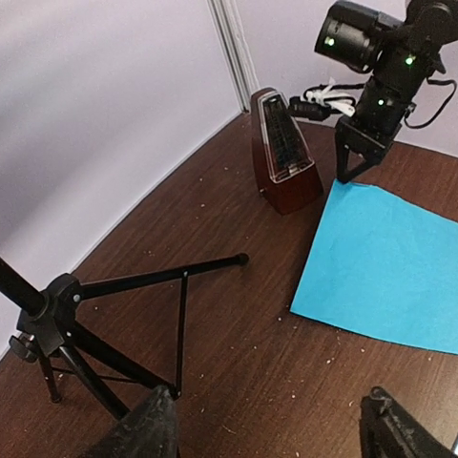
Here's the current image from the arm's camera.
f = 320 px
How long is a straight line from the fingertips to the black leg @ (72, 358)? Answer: The black leg @ (72, 358) is 17.4 centimetres away.
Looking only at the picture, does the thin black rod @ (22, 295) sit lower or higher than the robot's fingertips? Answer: The thin black rod @ (22, 295) is higher in the picture.
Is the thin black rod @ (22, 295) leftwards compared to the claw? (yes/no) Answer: Yes.
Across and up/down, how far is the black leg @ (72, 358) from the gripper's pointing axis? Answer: The sideways and vertical offset from the gripper's axis to the black leg @ (72, 358) is 14.0 centimetres to the left and 7.1 centimetres down.
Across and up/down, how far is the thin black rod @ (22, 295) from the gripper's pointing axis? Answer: Shift 16.8 centimetres to the left and 2.1 centimetres down.
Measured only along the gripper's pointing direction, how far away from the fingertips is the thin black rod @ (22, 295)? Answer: I'd say 7.9 centimetres.
